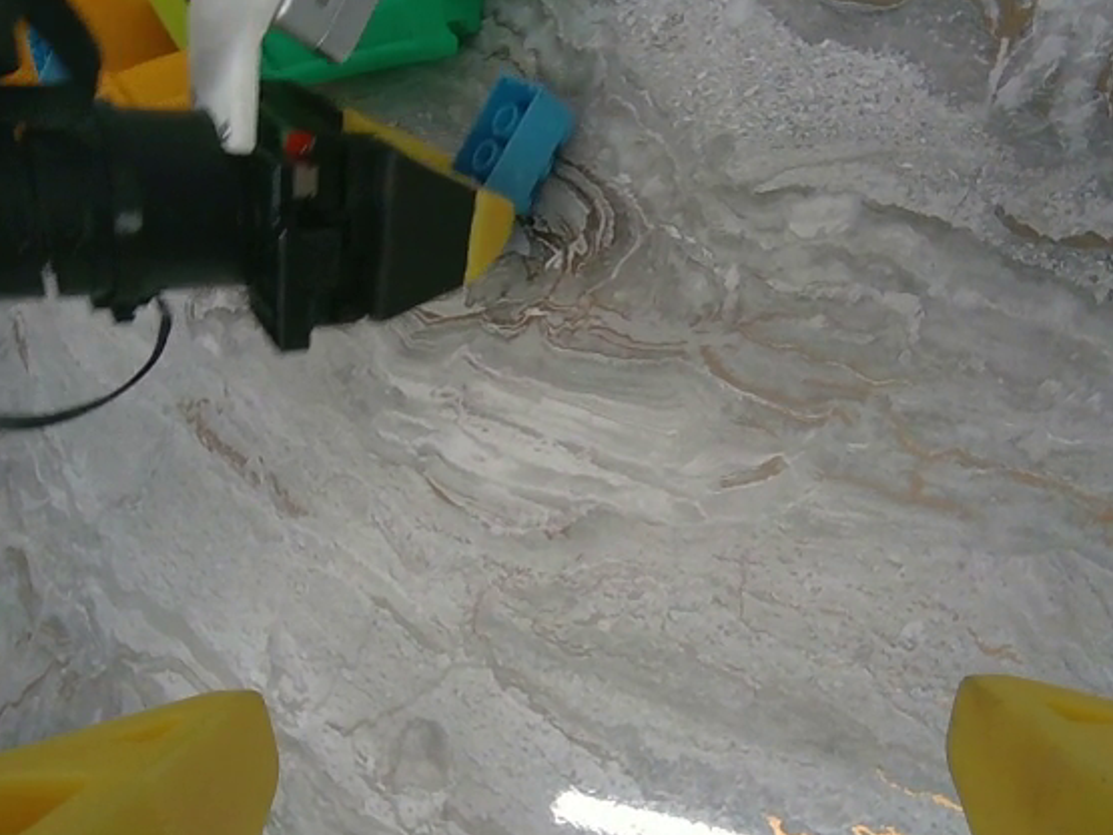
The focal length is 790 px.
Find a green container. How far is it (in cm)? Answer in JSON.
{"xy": [420, 23], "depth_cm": 32.6}
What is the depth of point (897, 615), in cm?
24.1
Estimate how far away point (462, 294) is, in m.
0.345
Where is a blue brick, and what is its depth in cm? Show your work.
Location: (516, 137)
Edges: (478, 120), (553, 162)
Apparent size = √((553 - 478)² + (162 - 120)²) = 86 px
True size ≈ 3.4 cm
Distance = focal length × true size / apparent size = 790 × 3.4 / 86 = 31.2 cm
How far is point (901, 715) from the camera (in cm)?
23.7
